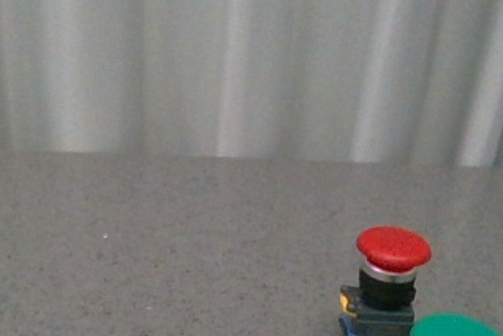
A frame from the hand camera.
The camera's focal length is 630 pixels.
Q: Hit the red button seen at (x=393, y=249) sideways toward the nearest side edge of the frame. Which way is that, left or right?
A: Right.
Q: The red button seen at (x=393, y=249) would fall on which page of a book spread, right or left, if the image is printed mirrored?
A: Left.
